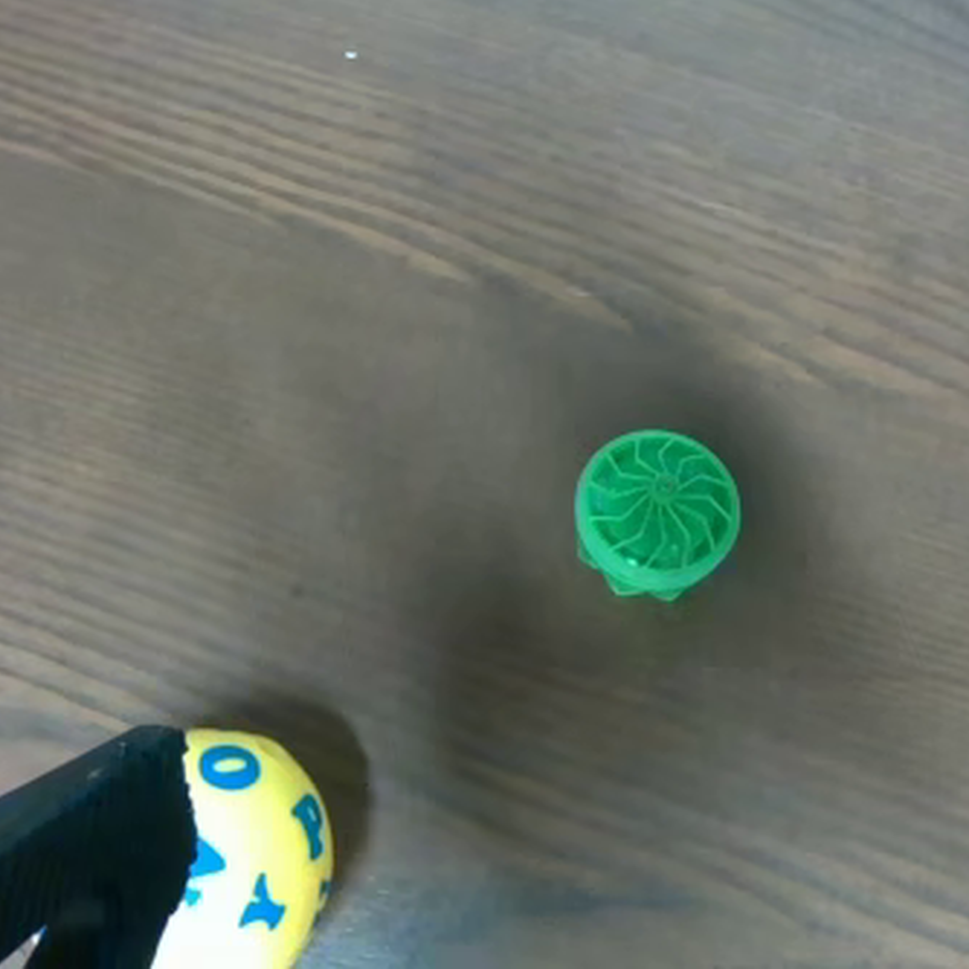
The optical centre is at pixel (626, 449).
[request] where is the green round toy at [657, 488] relative to the camera? answer as x, y, z in centimetres, using x right, y forward, z up.
[reply] (0.9, 29.5, -1.2)
[request] What is the position of the yellow ball in centimetres, measured from the camera along the axes x right, y forward, z up?
[reply] (-8.2, 20.6, -9.8)
